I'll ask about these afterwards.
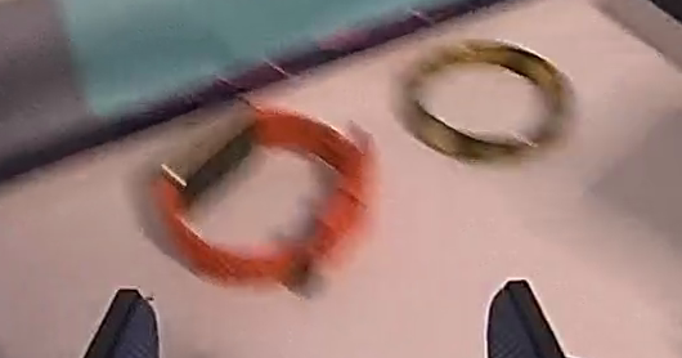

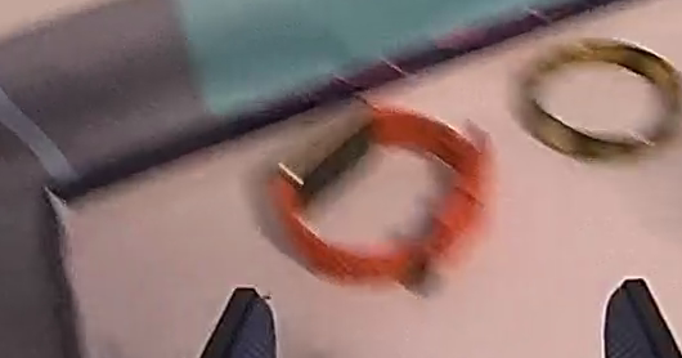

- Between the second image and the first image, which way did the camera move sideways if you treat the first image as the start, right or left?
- Left
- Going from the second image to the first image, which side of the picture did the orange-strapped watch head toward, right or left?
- Left
